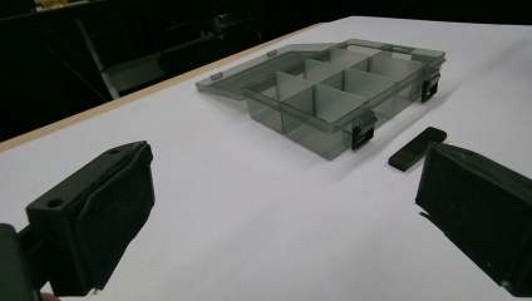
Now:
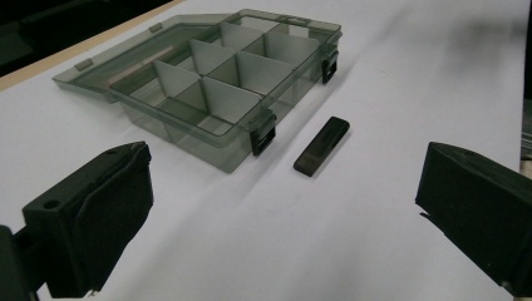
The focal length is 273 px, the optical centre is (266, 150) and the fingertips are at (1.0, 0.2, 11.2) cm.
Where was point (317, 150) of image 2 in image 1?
[413, 151]
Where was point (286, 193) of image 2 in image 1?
[380, 180]
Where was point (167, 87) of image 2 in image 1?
[281, 93]
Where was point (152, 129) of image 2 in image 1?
[268, 123]
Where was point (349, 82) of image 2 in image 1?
[449, 103]
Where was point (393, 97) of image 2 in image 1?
[496, 118]
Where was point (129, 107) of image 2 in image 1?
[257, 102]
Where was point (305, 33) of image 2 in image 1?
[408, 58]
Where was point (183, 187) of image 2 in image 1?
[290, 166]
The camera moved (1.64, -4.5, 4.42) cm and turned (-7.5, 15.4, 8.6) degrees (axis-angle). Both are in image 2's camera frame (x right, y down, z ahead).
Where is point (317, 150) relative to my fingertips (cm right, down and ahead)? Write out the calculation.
Match in image 1: (413, 151)
Lens distortion: small
With the camera's turn undone = (413, 151) rotated by (7.5, -15.4, -8.6) degrees = (326, 102)
Disparity in y = 102 - 150 = -48 px
Pixels from centre = 102 - 150 = -48 px
Depth = (focal length × move down - pixels from centre × move ahead) / disparity = (273 × (-4.5) - (-48) × 4.42) / (-48) = (-1228.5 - (-212.16)) / (-48) = -1016.34 / (-48) = 21.2 cm
Right of the camera = (x - centre x) × depth / focal length = (317 - 266) × 21.2 / 273 = 4.0 cm
Down from the camera = (y - centre y) × depth / focal length = (150 - 150) × 21.2 / 273 = 0.0 cm
Offset = (right, down, depth) - fingertips = (4.0, 0.0, 21.2) - (1.0, 0.2, 11.2) = (3.0, -0.2, 10.0) cm
Between the fingers? no
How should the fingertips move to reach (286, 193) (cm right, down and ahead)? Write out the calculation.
Match in image 1: (380, 180)
Lens distortion: small
With the camera's turn undone = (380, 180) rotated by (7.5, -15.4, -8.6) degrees = (301, 132)
Disparity in y = 132 - 193 = -61 px
Pixels from centre = 132 - 150 = -18 px
Depth = (focal length × move down - pixels from centre × move ahead) / disparity = (273 × (-4.5) - (-18) × 4.42) / (-61) = (-1228.5 - (-79.56)) / (-61) = -1148.94 / (-61) = 18.8 cm
Right of the camera = (x - centre x) × depth / focal length = (286 - 266) × 18.8 / 273 = 1.4 cm
Down from the camera = (y - centre y) × depth / focal length = (193 - 150) × 18.8 / 273 = 3.0 cm
Offset = (right, down, depth) - fingertips = (1.4, 3.0, 18.8) - (1.0, 0.2, 11.2) = (0.4, 2.8, 7.6) cm
Between the fingers? no
